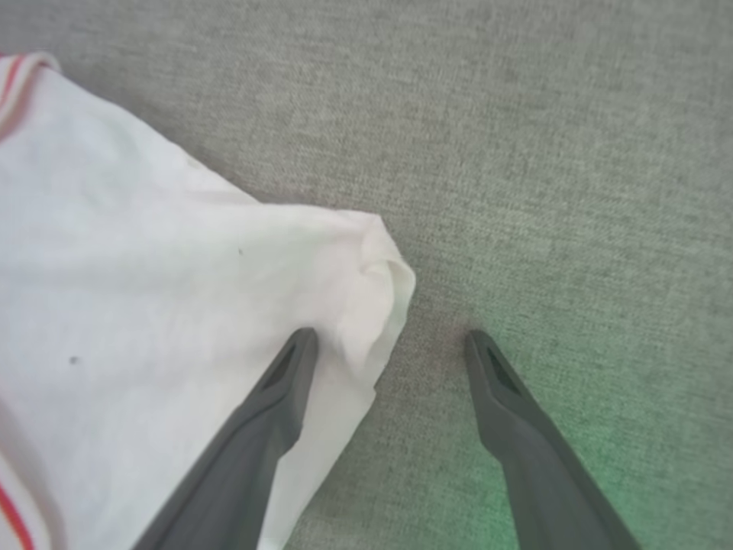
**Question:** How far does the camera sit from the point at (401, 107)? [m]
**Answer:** 0.101 m

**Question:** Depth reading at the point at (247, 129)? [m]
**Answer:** 0.105 m

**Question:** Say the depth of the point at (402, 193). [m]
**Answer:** 0.098 m

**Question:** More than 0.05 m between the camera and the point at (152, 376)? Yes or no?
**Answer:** yes

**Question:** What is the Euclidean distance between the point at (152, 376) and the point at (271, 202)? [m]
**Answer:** 0.055 m

